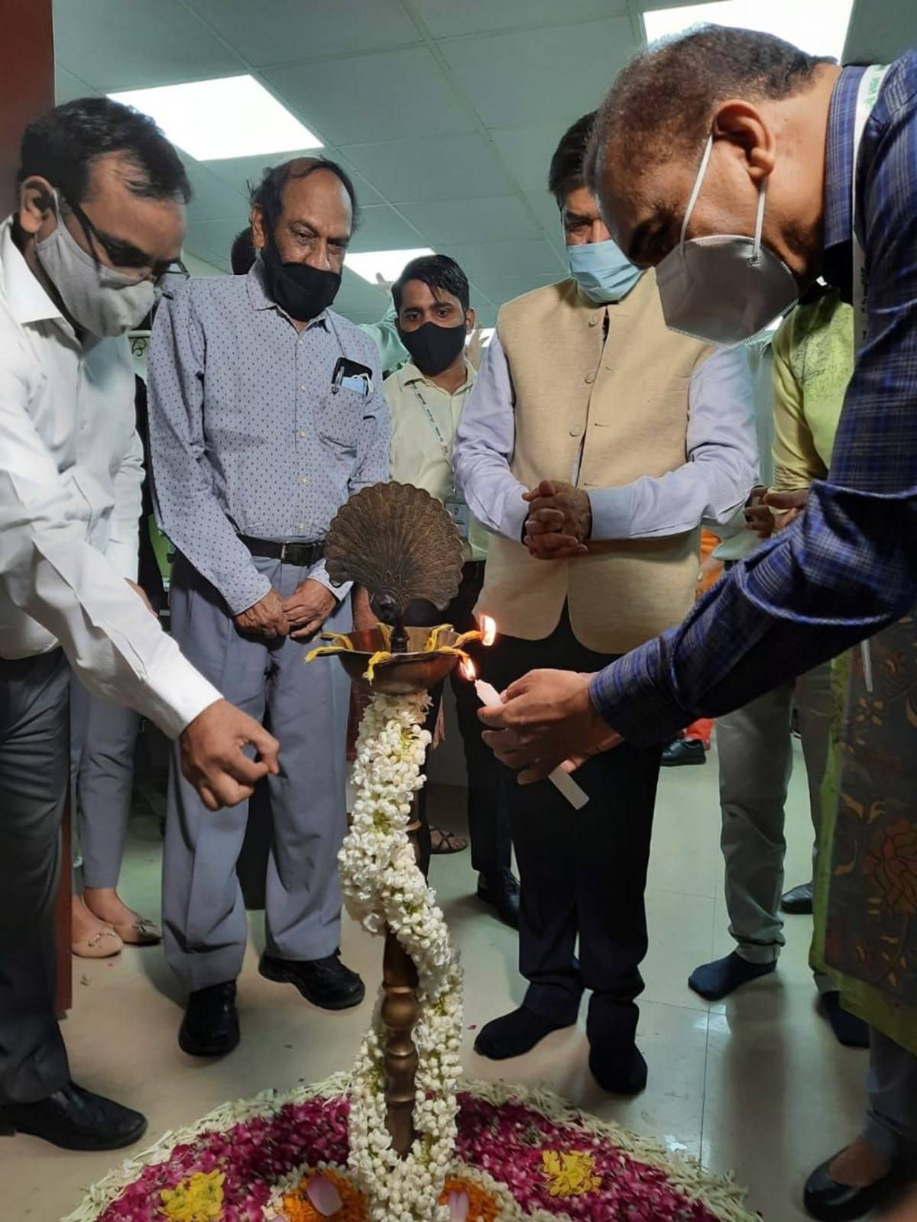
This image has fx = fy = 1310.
What's the physical length of the white mask at (724, 280)?
A: 6.2 in B: 1.5 in C: 3.1 in
A
Hey, how wide's the white mask at (724, 280)?
A: 3.9 in B: 6.6 in
A
Which of the eyeglasses or the white mask at (724, 280) is the shorter distance from the camera?
A: the eyeglasses B: the white mask
B
depth from camera for the id card lanyard at (860, 260)
A: 63.4 in B: 114.4 in C: 35.2 in
C
Measure the id card lanyard at (860, 260) for me, longest side.
A: 16.7 in B: 36.7 in
A
